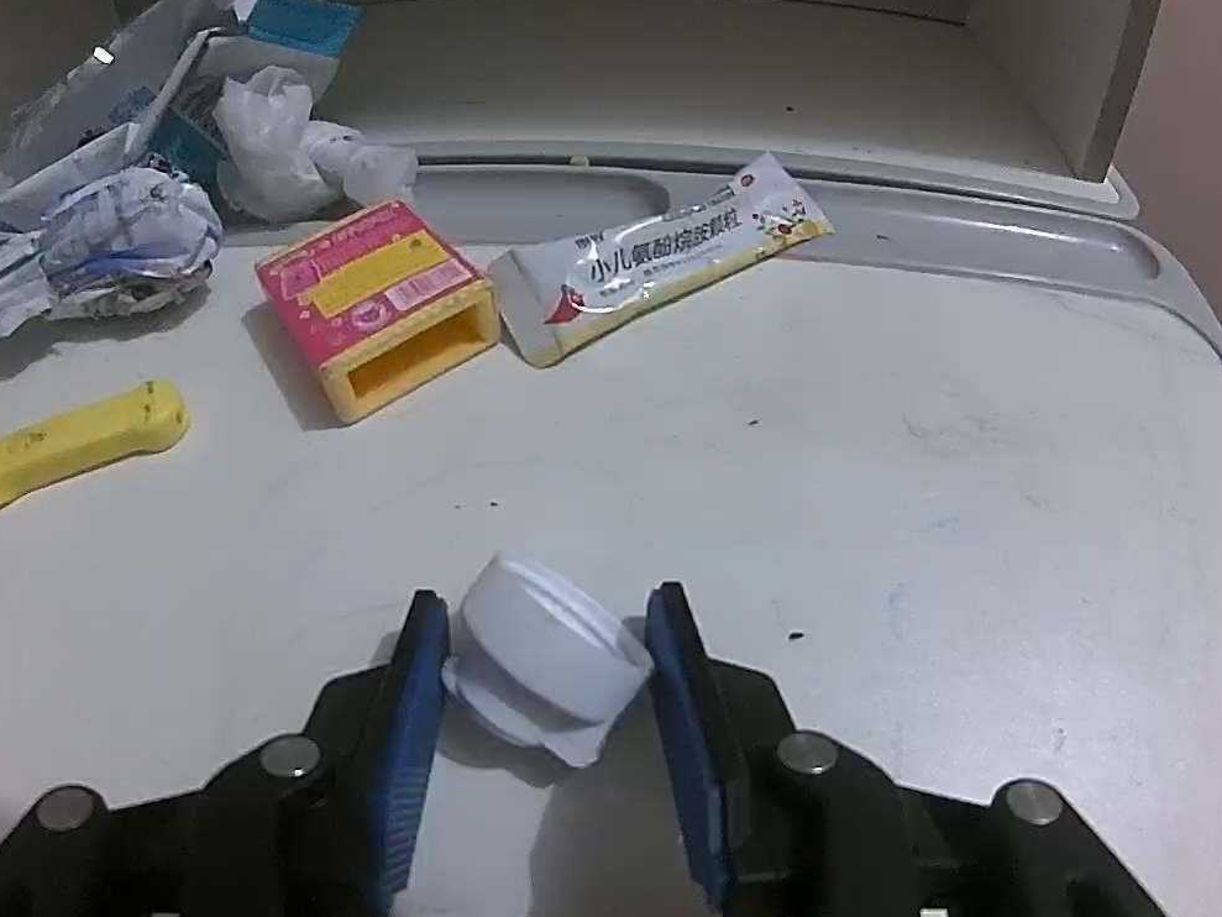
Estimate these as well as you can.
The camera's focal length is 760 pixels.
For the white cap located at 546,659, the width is 3 centimetres.
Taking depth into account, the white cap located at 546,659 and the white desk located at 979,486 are 10 centimetres apart.
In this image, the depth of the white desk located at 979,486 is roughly 14 centimetres.
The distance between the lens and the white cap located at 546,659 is 10 centimetres.
